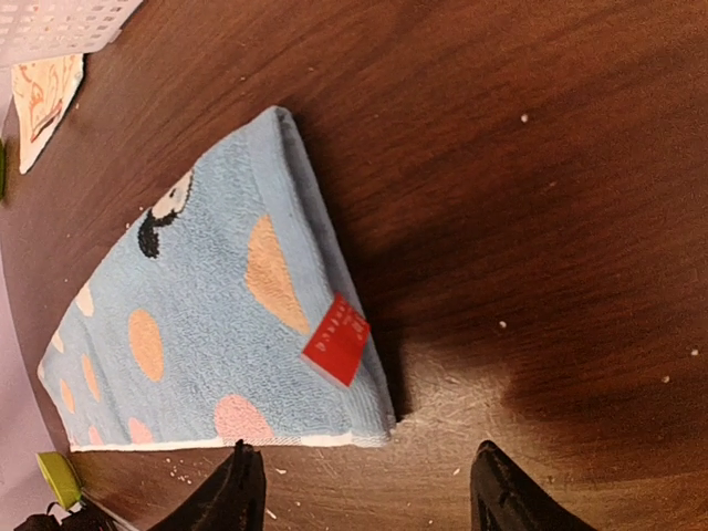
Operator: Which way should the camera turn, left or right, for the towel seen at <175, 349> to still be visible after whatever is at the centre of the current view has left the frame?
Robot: Left.
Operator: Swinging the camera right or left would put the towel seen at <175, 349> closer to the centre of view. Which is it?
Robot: Left.
